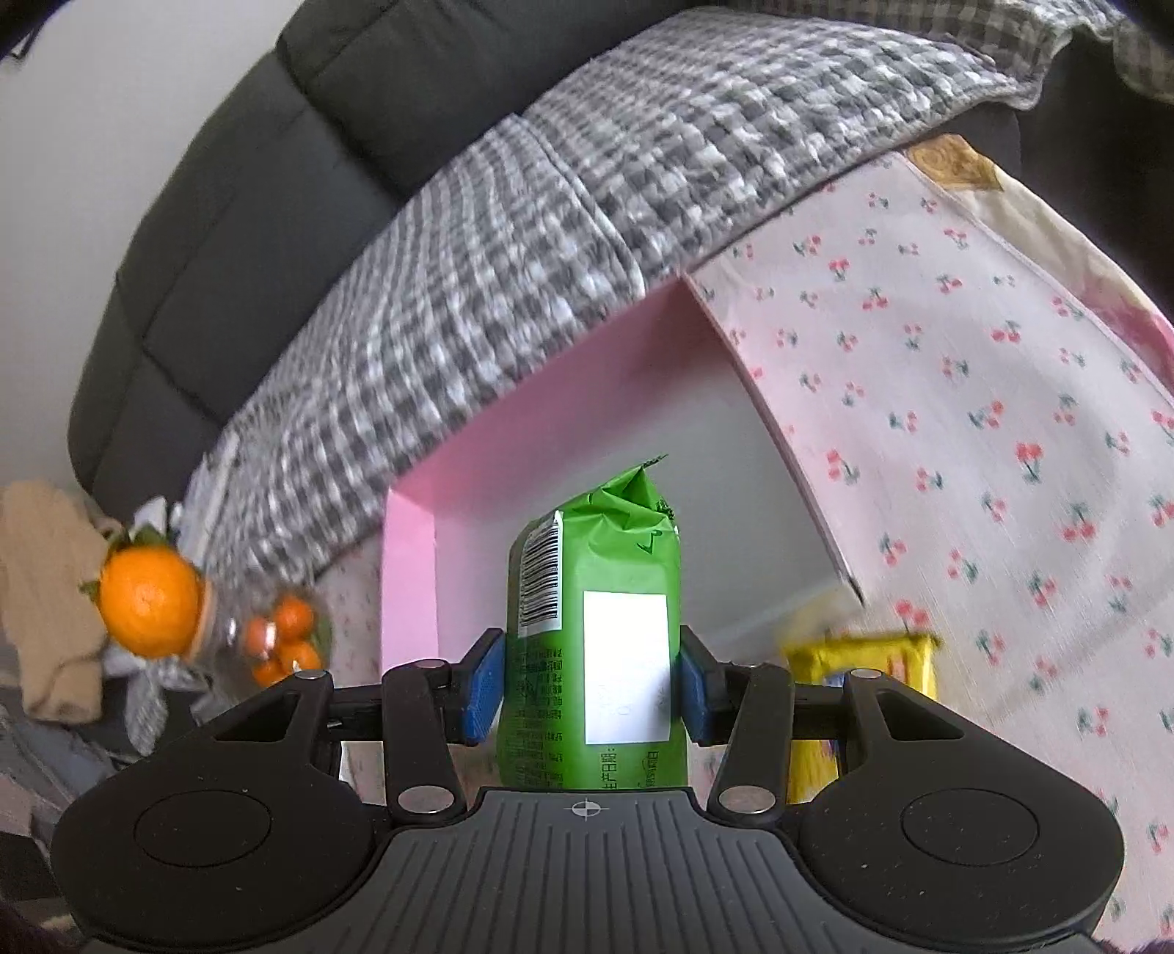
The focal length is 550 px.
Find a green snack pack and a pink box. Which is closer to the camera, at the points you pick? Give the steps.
Green snack pack: pixel (593, 637), depth ≈ 11.1 cm
Pink box: pixel (650, 385), depth ≈ 31.7 cm
Comparison: 11.1 < 31.7
Closer: green snack pack
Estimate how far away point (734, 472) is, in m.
0.260
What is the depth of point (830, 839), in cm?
4.7
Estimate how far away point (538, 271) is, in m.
0.342
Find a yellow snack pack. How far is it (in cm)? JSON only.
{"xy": [899, 654], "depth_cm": 15.9}
